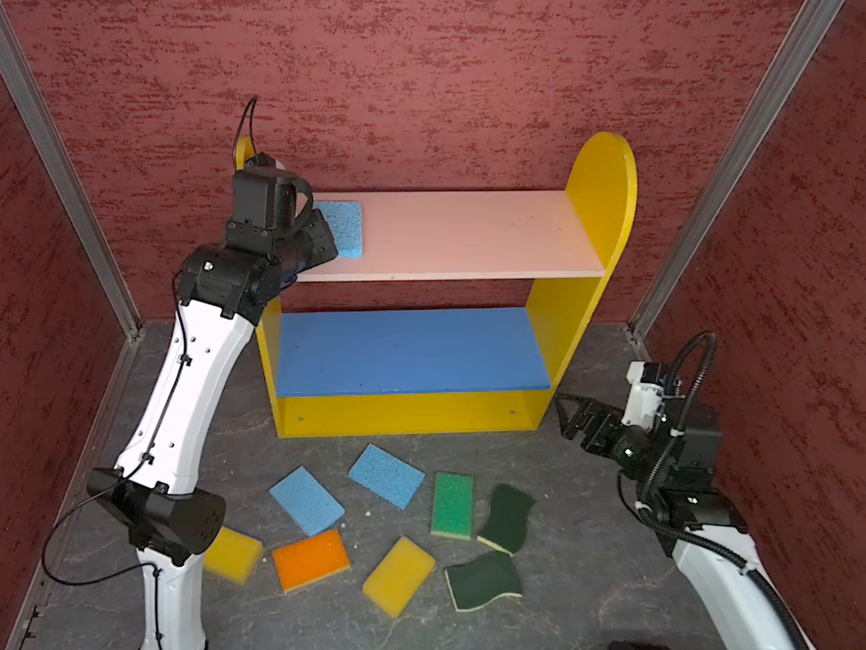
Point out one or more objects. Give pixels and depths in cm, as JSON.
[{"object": "yellow sponge", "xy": [233, 556], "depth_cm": 87.7}, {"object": "green yellow scrub sponge", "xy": [453, 504], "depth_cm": 93.9}, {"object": "yellow wooden shelf unit", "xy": [424, 306], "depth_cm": 123.6}, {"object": "orange sponge", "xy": [311, 559], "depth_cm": 87.7}, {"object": "yellow sponge", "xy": [402, 576], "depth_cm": 86.4}]
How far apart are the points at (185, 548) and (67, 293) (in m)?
0.702
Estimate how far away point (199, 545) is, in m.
0.547
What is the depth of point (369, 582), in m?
0.846
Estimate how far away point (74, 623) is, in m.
0.834
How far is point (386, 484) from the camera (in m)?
0.961
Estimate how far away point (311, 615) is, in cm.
84.0
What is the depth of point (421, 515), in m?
0.942
